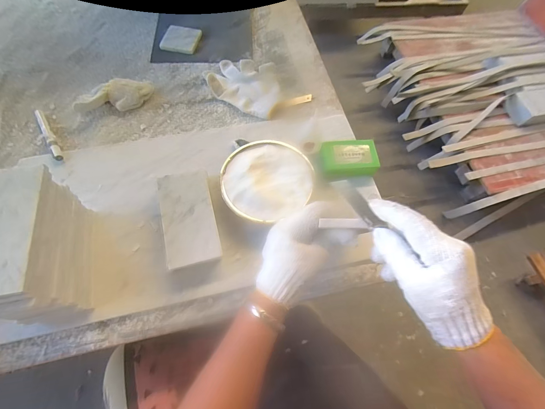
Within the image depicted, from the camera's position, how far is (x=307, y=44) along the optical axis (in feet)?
2.141

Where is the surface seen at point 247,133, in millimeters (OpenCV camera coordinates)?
(-48, -134, 524)

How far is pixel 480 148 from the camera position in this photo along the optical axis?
1.314 meters

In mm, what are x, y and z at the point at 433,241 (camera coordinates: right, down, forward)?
(146, 34, 252)

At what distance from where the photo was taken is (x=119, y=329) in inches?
15.37

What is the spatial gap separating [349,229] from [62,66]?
0.675 metres

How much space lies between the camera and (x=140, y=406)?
0.436 metres

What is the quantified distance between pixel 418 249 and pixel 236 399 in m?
0.234

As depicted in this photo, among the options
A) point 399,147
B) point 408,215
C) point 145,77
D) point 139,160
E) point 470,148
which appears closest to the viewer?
point 408,215

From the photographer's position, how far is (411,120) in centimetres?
143.7

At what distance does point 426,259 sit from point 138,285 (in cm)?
37.6

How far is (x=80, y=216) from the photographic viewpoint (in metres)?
0.397

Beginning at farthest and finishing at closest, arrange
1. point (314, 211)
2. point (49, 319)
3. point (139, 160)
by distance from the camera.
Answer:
1. point (139, 160)
2. point (49, 319)
3. point (314, 211)

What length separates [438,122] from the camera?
4.506 feet

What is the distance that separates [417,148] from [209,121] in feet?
4.256

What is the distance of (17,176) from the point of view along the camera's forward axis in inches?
13.01

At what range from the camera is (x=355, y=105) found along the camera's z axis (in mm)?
1587

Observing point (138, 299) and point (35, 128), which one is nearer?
point (138, 299)

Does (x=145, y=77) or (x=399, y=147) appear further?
(x=399, y=147)

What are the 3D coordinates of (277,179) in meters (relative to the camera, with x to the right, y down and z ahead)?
(0.009, -0.040, 0.449)

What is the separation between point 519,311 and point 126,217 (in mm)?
1637

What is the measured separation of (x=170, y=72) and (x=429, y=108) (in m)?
1.307
